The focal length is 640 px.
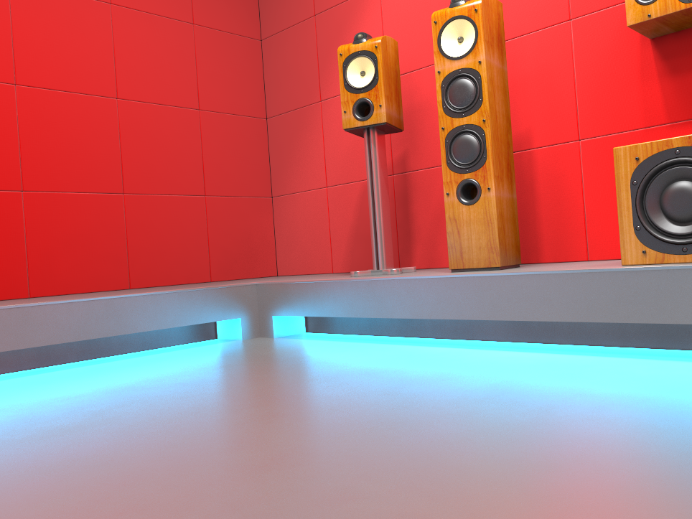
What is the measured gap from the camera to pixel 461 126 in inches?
93.7

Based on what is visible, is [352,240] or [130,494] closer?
[130,494]

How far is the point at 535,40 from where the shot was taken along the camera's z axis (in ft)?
9.00

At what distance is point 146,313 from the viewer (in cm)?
251

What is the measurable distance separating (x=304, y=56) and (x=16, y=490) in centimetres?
318

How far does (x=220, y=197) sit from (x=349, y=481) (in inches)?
117

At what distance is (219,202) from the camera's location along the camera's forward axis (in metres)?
3.74

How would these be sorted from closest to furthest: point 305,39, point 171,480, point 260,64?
1. point 171,480
2. point 305,39
3. point 260,64

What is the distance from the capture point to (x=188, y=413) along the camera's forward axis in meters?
1.47

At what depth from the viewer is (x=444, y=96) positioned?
241 centimetres

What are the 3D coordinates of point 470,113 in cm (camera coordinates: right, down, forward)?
(46, -54, 236)

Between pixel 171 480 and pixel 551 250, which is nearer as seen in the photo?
pixel 171 480

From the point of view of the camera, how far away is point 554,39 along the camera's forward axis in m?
2.69

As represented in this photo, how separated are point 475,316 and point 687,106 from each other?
3.75 feet

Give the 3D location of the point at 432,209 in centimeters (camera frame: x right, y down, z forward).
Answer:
(43, -25, 317)

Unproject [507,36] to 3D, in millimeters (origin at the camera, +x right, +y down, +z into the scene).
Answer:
(718, -992, 2837)

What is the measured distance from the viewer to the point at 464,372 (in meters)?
1.74

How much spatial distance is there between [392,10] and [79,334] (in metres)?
2.20

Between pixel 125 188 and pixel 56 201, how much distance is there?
0.37 m

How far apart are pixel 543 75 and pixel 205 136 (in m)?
1.92

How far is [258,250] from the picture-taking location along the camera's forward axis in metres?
3.93

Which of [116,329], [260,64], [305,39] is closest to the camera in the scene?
[116,329]

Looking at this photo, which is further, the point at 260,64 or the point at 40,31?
the point at 260,64
